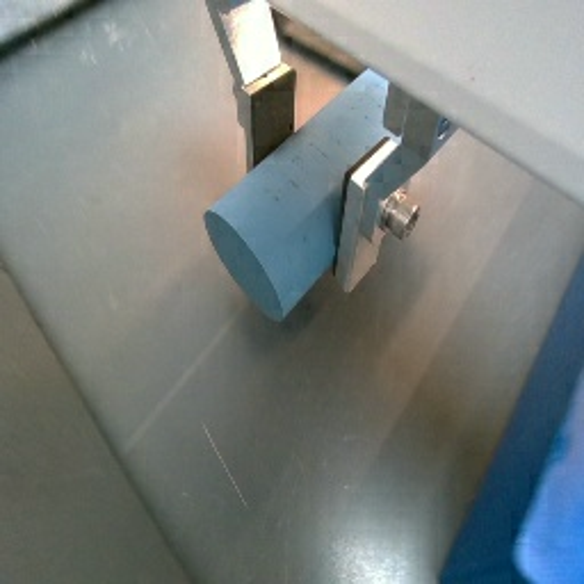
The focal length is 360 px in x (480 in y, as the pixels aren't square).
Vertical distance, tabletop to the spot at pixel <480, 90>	9.9 cm
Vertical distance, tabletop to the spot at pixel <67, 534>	2.6 cm
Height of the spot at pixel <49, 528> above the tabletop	2.8 cm
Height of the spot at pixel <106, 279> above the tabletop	0.0 cm
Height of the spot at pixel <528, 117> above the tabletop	9.9 cm
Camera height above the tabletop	13.4 cm
